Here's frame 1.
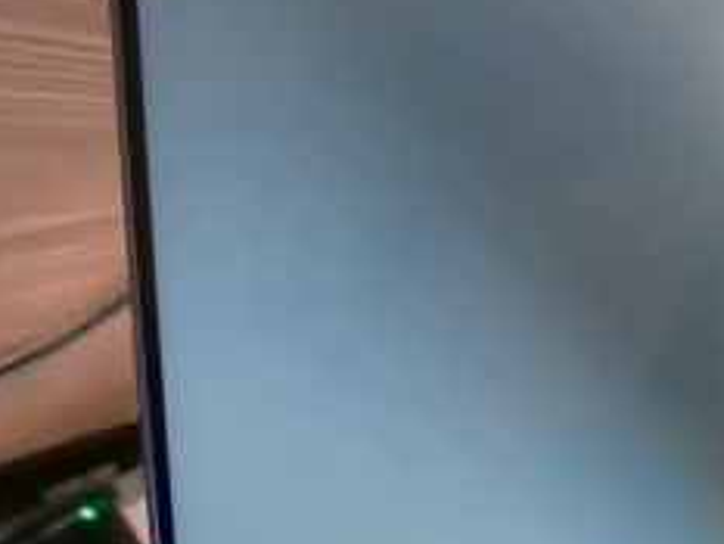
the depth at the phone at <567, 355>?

Its depth is about 7.9 cm.

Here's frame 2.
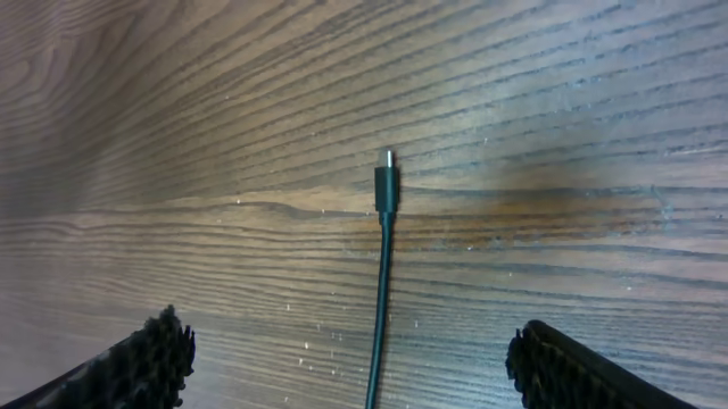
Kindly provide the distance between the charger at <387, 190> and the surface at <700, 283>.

~11.6 cm

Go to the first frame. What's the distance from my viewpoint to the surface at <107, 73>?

Its depth is about 27.9 cm.

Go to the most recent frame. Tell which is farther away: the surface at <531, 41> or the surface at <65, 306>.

The surface at <65, 306> is further away.

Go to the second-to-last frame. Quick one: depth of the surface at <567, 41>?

Somewhere near 7.4 cm.

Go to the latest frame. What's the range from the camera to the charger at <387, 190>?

I'd say 16.3 cm.

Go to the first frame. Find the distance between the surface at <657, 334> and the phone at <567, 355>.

About 0.7 cm, straight-line.

